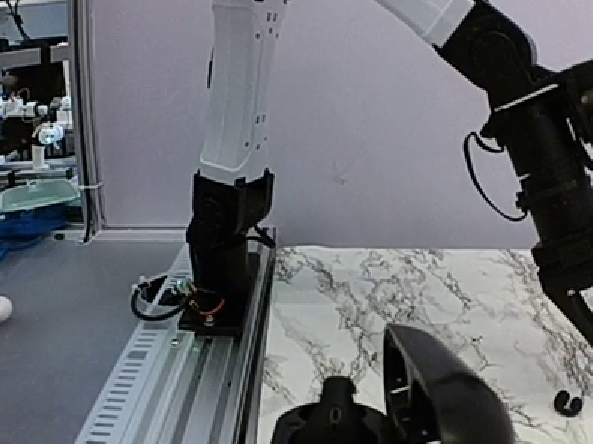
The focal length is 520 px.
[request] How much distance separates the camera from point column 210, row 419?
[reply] Relative to the camera, point column 210, row 419 sits at a depth of 39.8 centimetres.
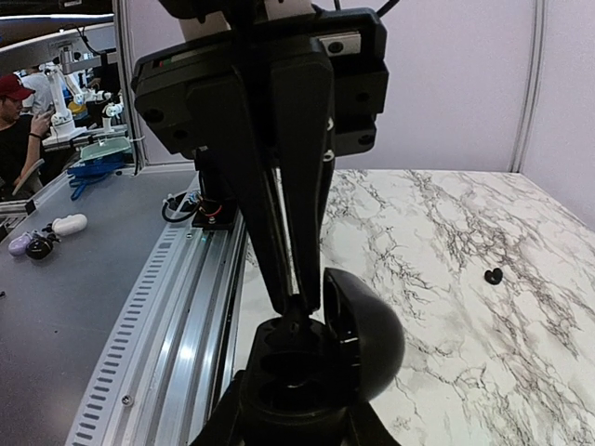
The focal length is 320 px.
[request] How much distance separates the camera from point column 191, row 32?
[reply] Relative to the camera, point column 191, row 32 sits at a depth of 10.8 centimetres.
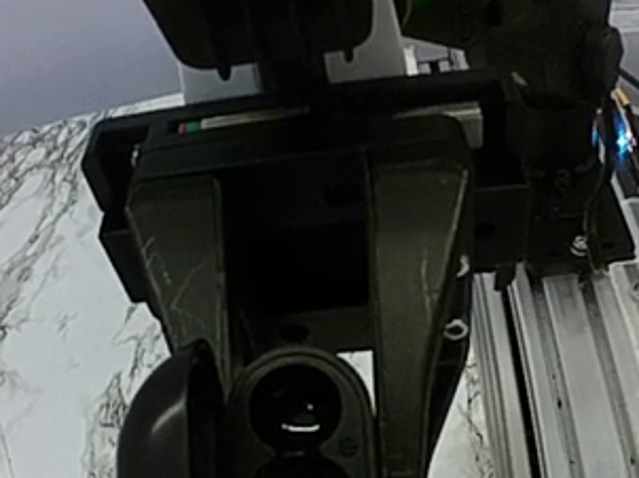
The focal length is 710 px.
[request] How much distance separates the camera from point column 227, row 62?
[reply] Relative to the camera, point column 227, row 62 sits at a depth of 12.1 centimetres.
